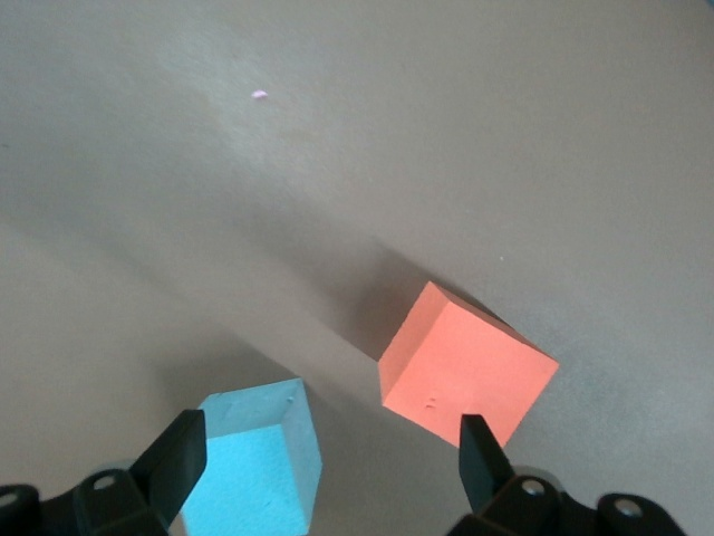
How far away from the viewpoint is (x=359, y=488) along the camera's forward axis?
0.274 meters

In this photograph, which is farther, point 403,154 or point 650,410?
point 650,410

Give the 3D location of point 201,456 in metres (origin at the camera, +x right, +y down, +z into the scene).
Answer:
(-0.055, 0.063, 0.148)

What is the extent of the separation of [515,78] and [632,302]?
0.148 m

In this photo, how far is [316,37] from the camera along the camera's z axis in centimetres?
23.5

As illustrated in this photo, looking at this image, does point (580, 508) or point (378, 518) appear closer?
point (580, 508)

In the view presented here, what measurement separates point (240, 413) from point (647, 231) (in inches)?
9.95

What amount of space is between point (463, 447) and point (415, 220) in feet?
0.451

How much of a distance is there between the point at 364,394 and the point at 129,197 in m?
0.180

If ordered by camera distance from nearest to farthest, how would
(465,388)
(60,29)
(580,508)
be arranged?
1. (580,508)
2. (465,388)
3. (60,29)

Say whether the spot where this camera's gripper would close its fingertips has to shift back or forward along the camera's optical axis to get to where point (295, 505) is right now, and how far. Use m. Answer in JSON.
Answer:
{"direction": "forward", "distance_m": 0.044}

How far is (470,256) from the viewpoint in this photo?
0.828ft

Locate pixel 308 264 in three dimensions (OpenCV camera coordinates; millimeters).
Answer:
(-30, -5, 253)

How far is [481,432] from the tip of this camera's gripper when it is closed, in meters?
0.058

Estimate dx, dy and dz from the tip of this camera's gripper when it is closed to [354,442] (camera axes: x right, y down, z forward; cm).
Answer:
(0.6, 4.4, 10.5)

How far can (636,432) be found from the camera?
0.269m

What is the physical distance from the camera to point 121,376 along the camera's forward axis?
261mm

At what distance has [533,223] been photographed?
0.250 metres

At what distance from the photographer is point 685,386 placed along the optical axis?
10.43 inches

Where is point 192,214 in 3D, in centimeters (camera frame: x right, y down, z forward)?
(-9.7, -3.3, 24.8)

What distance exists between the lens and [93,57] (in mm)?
235

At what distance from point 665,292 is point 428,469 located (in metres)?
0.180

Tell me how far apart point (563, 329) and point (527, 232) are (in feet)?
0.209

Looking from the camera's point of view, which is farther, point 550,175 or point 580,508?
point 550,175

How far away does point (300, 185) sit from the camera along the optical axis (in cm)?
24.6

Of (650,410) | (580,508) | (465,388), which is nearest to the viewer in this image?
(580,508)

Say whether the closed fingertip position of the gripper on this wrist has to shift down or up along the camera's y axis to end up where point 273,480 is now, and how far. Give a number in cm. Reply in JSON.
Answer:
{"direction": "down", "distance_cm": 3.8}
